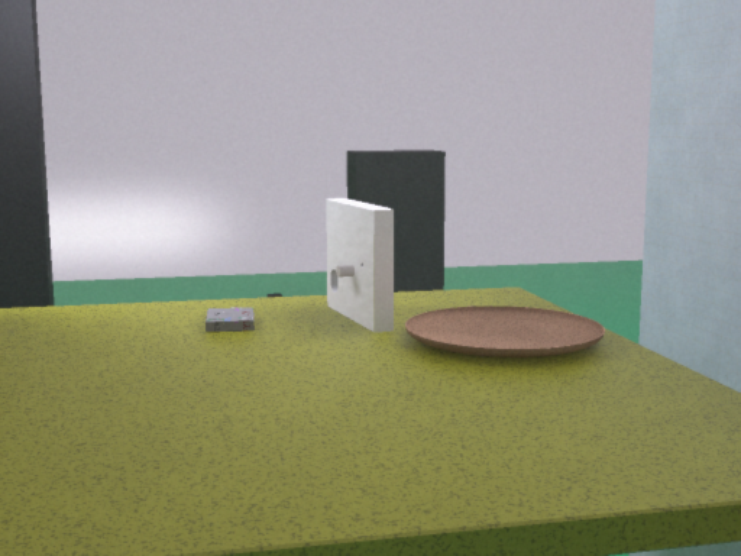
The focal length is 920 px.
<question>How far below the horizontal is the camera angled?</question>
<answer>about 10 deg</answer>
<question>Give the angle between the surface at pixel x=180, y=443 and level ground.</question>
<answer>about 0 deg</answer>
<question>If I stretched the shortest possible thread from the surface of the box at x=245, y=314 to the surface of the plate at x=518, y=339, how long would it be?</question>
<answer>about 18.8 centimetres</answer>
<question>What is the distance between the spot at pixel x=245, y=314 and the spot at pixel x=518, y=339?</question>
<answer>about 34.3 centimetres</answer>
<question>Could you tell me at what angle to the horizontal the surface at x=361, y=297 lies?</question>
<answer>about 90 deg</answer>
